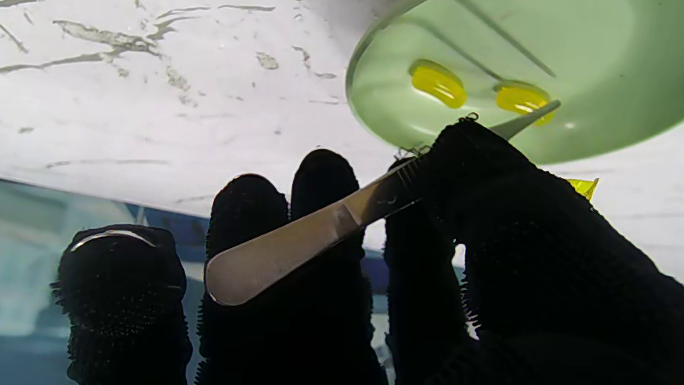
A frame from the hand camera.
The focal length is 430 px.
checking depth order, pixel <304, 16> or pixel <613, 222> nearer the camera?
pixel <304, 16>
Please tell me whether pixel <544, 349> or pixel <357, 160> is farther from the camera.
pixel <357, 160>
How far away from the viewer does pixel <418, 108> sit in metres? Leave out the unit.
0.154
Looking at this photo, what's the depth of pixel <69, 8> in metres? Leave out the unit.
0.144
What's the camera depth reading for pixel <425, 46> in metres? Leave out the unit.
0.133
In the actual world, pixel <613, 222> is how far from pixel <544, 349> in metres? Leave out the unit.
0.261
